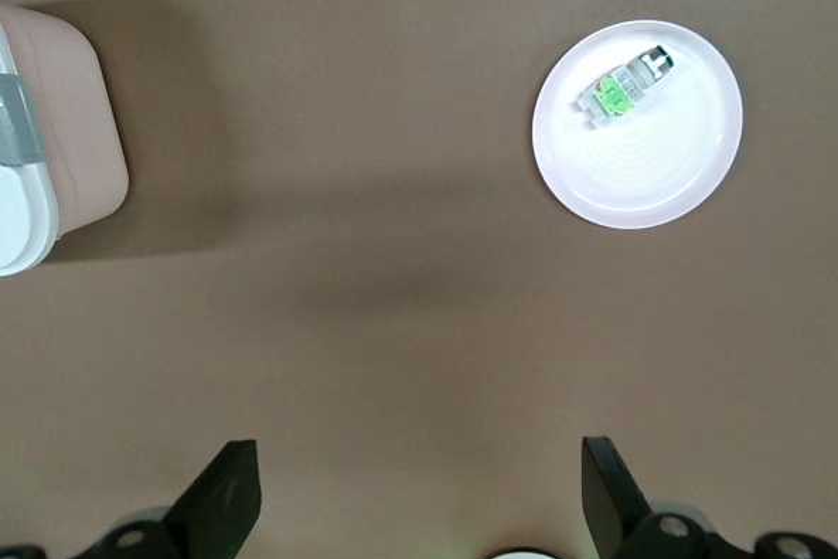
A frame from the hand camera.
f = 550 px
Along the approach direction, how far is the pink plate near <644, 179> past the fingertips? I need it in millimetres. 363 mm.
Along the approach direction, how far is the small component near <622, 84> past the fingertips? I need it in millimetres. 325 mm.
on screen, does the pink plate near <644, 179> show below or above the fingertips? In the picture, the pink plate near <644, 179> is above the fingertips.
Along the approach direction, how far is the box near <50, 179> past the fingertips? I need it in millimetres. 290 mm.
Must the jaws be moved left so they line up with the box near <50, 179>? yes
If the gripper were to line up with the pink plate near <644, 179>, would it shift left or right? Right, as far as I can tell.
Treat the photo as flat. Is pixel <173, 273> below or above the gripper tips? In the photo, pixel <173, 273> is above the gripper tips.
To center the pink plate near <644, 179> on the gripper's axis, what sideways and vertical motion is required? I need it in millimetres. The in-plane displacement from the gripper axis to the pink plate near <644, 179> amounts to 192 mm right and 85 mm up.
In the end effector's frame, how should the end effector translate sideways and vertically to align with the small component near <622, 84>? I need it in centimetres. The gripper should go 15.6 cm right and 16.5 cm up.
